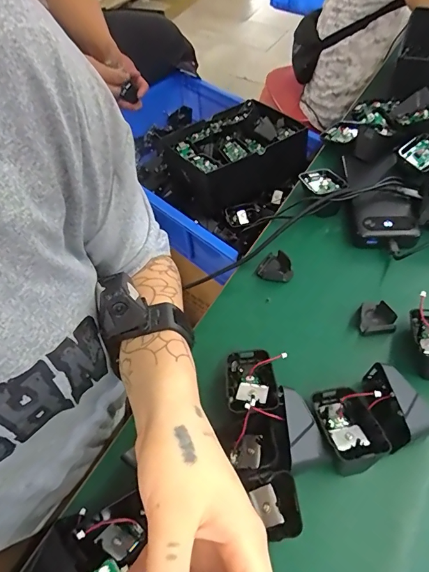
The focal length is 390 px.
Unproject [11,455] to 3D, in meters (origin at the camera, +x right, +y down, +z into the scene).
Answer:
(-0.142, 0.119, 0.274)

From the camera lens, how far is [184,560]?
180 millimetres

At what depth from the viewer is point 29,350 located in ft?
0.758

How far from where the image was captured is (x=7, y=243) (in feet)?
0.670

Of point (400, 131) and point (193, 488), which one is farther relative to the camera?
point (400, 131)

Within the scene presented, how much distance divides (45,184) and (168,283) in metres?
0.159

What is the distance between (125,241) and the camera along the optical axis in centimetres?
32.0

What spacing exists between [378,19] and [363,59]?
0.075 metres

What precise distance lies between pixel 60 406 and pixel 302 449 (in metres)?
0.190

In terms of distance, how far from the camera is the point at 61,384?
267mm

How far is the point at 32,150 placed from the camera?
8.20 inches

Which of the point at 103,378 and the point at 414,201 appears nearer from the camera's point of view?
the point at 103,378

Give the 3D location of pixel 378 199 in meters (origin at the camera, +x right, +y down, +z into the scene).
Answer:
(0.198, -0.105, 0.473)

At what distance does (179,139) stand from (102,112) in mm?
596

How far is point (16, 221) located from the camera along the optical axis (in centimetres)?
20.2

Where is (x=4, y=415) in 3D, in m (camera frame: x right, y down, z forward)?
(-0.129, 0.080, 0.239)

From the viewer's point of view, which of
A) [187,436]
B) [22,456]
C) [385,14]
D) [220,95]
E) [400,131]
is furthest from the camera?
[220,95]

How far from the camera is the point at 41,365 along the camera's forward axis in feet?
0.798

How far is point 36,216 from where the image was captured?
0.707ft

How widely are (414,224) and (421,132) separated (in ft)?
0.505

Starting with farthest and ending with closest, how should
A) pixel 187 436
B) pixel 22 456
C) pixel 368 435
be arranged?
pixel 368 435, pixel 22 456, pixel 187 436

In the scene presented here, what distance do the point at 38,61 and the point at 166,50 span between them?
100.6cm

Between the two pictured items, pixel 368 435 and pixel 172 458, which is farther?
pixel 368 435
